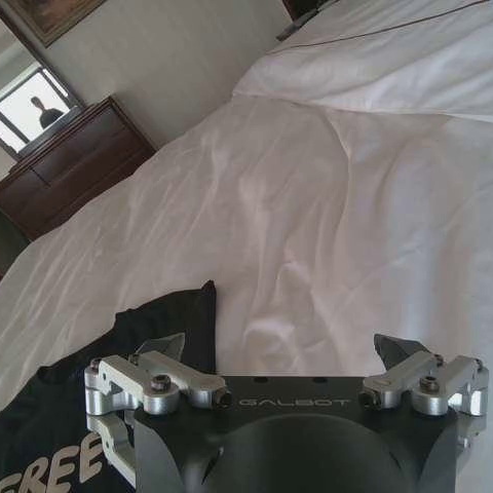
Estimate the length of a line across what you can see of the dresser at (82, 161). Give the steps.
Physical size ≈ 112.5 cm
Edges: (9, 219), (132, 123)
Size in pixels = sqrt((132 - 9)^2 + (219 - 123)^2) = 156 px
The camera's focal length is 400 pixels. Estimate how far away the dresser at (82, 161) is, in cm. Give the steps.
Distance = focal length * physical size / size in pixels = 400 * 112.5 / 156 = 288.5 cm
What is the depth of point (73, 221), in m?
1.420
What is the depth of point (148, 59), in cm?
316.6
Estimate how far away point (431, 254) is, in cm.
38.0
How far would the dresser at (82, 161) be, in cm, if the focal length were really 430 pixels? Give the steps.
Distance = focal length * physical size / size in pixels = 430 * 112.5 / 156 = 310.1 cm
